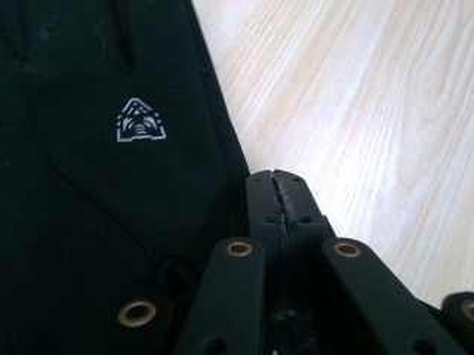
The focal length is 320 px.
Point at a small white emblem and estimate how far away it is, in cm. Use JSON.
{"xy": [141, 122], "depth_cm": 10.2}
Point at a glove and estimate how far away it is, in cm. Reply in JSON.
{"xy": [64, 185], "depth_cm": 9.2}
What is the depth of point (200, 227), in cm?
9.6
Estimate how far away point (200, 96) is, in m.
0.109
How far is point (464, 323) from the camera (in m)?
0.053
